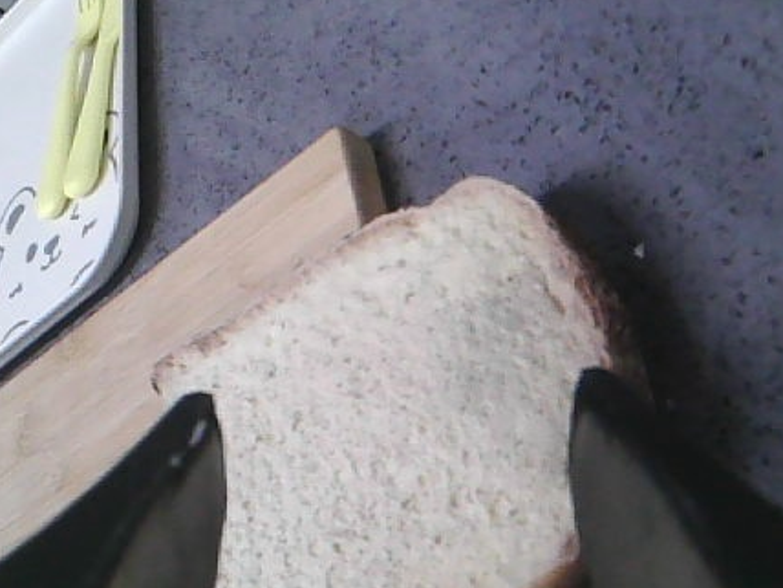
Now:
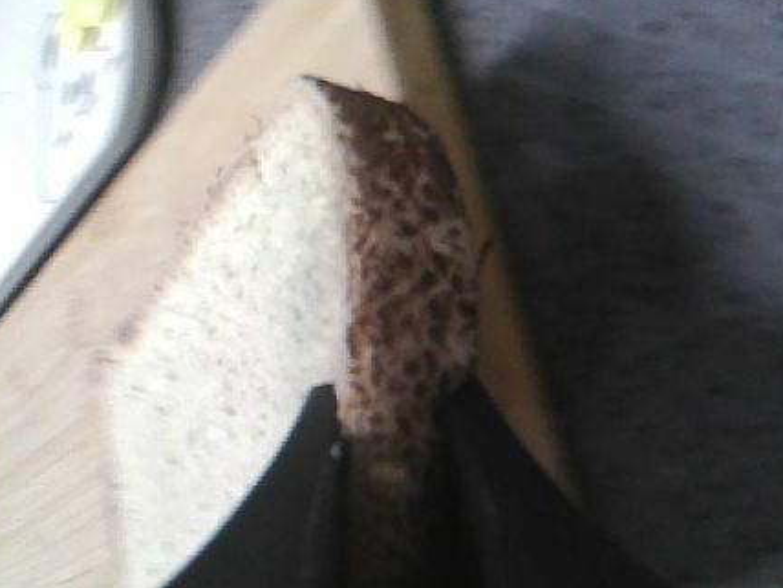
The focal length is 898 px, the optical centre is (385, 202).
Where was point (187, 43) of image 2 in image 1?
[169, 215]
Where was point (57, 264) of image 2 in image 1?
[10, 388]
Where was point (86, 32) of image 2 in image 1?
[65, 201]
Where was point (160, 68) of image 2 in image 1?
[135, 234]
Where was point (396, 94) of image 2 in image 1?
hidden
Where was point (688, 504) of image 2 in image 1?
hidden
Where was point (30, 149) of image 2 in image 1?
out of view
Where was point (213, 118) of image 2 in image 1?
[202, 262]
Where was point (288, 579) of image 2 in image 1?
on the gripper
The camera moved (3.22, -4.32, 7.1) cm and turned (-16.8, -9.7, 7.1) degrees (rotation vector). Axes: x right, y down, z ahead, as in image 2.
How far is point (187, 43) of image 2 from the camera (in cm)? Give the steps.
In image 1: (169, 215)
Lens distortion: small
Without the rotation = (169, 215) rotated by (16.8, 9.7, -7.1) degrees = (308, -34)
Shift in x = 308 − 187 = 121 px
Pixels from centre = 308 − 385 = -77 px
Depth = (focal length × move right − pixels from centre × move ahead) / shift = (898 × 3.22 − (-77) × 7.1) / 121 = (2891.56 − (-546.7)) / 121 = 3438.26 / 121 = 28.4 cm
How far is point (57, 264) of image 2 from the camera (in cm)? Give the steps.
In image 1: (10, 388)
Lens distortion: small
Without the rotation = (10, 388) rotated by (16.8, 9.7, -7.1) degrees = (193, 152)
Shift in x = 193 − 57 = 136 px
Pixels from centre = 193 − 385 = -192 px
Depth = (focal length × move right − pixels from centre × move ahead) / shift = (898 × 3.22 − (-192) × 7.1) / 136 = (2891.56 − (-1363.2)) / 136 = 4254.76 / 136 = 31.3 cm
